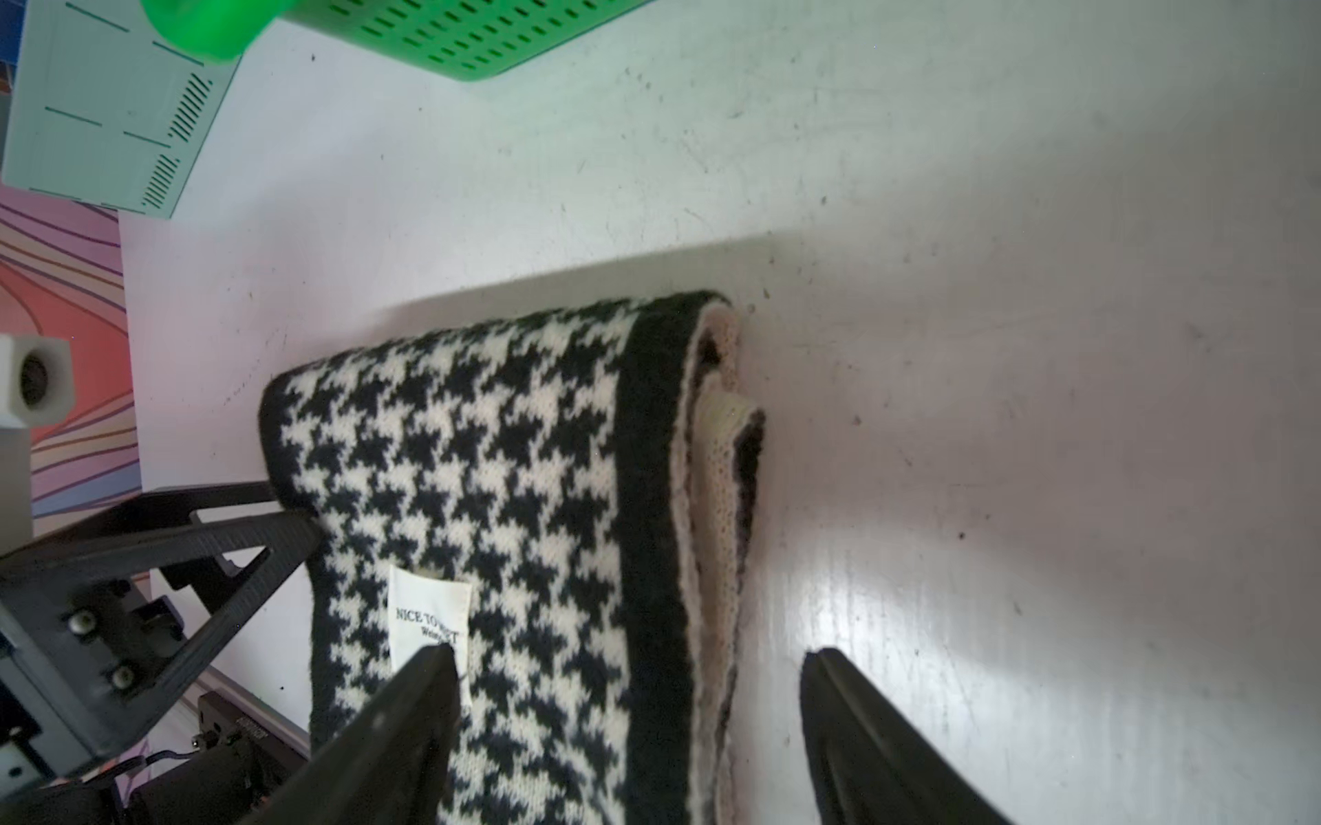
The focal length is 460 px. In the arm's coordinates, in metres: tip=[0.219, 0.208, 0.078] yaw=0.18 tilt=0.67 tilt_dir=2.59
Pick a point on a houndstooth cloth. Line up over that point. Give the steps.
Houndstooth cloth: at (484, 454)
Where the gripper would land: (678, 641)
Offset right in the image ≈ -0.071 m
Offset up in the image ≈ 0.035 m
Image right, in the arm's axes = (cos(yaw), sin(yaw)) = (cos(0.18), sin(0.18)) = (0.984, 0.179)
Image up, in the arm's axes = (-sin(yaw), cos(yaw)) = (-0.179, 0.984)
Move = offset right · image right + offset up · image up = -0.071 · (0.984, 0.179) + 0.035 · (-0.179, 0.984) = (-0.076, 0.022) m
Target = tip + move = (0.219, 0.208) + (-0.076, 0.022) = (0.143, 0.230) m
Distance to move = √((-0.076)² + 0.022²) = 0.079 m
Lined up before the move (within 0.02 m)? 0.079 ≥ 0.02, so no
